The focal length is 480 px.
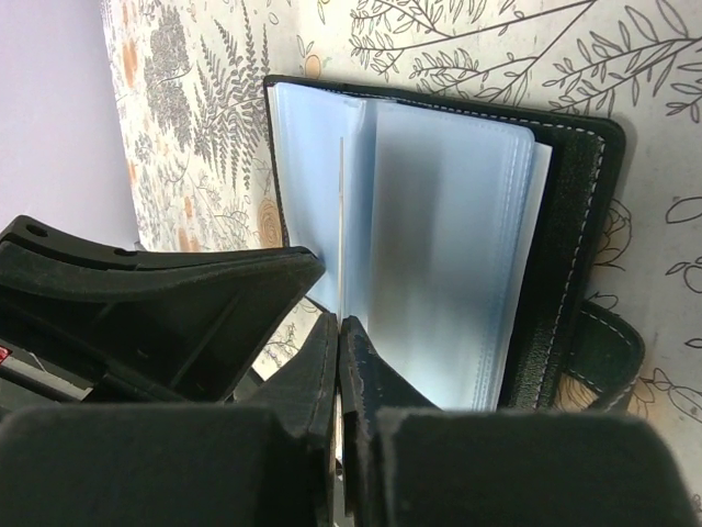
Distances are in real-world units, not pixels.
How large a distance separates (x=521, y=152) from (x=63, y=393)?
0.17 m

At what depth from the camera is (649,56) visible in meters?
0.09

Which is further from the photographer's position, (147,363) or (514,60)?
(147,363)

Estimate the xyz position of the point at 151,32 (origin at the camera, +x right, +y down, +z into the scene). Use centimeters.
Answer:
(-16.7, -19.4, 39.5)

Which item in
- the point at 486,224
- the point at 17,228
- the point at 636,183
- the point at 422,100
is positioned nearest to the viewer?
the point at 636,183

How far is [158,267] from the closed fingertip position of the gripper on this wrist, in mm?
83

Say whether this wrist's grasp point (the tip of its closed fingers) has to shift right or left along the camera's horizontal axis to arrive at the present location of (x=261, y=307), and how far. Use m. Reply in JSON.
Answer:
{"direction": "left", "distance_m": 0.034}

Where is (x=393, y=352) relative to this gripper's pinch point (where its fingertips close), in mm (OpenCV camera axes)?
(19, 13, 25)

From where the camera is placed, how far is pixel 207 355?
19.3cm

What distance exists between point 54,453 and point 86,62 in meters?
0.71

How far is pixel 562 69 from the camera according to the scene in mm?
109

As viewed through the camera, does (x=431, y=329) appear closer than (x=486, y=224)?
No

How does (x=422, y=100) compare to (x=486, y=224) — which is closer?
(x=486, y=224)

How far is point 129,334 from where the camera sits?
17.5 centimetres

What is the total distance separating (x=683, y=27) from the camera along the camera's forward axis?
0.09m

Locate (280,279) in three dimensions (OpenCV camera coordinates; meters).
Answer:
(-0.030, 0.007, 0.199)

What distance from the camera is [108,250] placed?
187 mm

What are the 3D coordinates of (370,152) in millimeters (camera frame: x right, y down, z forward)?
(6, -37, 157)

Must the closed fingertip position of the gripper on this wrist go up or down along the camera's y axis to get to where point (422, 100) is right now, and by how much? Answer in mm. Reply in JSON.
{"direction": "up", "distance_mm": 70}

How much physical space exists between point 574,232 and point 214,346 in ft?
0.47

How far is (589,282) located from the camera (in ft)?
0.37

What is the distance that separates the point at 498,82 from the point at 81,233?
2.240 ft

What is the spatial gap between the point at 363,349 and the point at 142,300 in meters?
0.10

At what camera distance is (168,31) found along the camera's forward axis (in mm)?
354

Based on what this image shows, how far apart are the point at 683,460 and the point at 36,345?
0.18 m

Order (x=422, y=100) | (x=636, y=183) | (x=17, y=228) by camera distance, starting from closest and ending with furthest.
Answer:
(x=636, y=183), (x=422, y=100), (x=17, y=228)

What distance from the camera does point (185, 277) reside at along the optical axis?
182 mm
